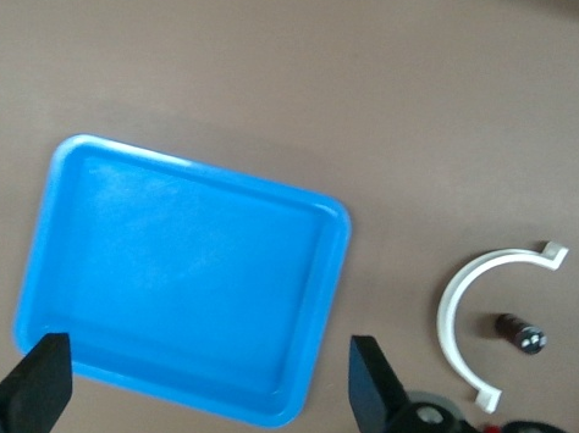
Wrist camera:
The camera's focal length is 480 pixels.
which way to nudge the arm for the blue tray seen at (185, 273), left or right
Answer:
left
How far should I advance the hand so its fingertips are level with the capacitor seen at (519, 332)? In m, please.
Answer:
0.313
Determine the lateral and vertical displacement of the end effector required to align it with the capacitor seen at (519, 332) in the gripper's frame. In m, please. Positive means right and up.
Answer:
(0.300, -0.121)
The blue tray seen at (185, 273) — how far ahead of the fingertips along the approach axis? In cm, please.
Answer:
37.4
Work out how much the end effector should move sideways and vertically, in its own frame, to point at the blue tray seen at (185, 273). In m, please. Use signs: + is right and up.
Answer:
(-0.053, -0.076)
